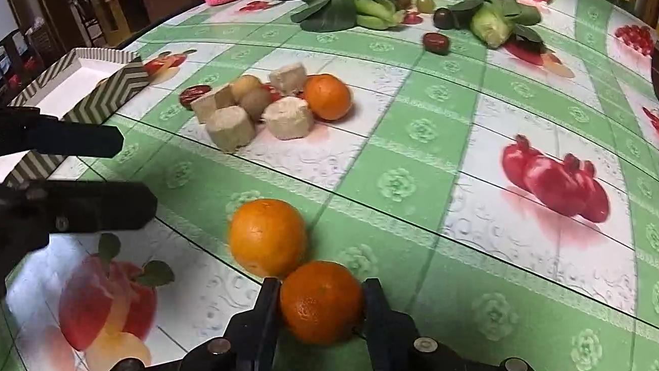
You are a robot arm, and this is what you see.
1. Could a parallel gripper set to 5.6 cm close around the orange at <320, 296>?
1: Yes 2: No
1
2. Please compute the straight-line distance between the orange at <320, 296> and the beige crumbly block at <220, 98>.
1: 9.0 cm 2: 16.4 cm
2
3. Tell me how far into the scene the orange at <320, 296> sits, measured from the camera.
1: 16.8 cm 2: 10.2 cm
2
